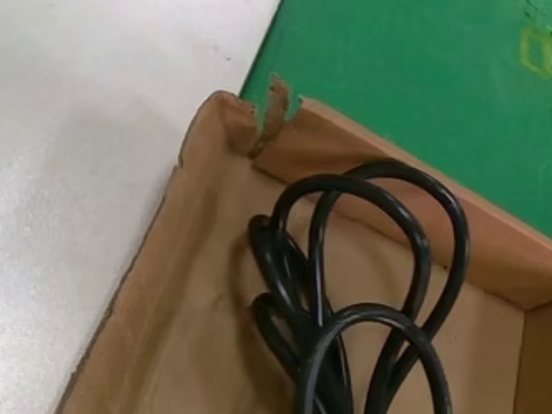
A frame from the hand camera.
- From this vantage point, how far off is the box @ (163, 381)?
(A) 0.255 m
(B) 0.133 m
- A
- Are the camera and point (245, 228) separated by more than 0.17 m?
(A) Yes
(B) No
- A
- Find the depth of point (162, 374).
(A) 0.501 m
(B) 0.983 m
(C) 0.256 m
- C
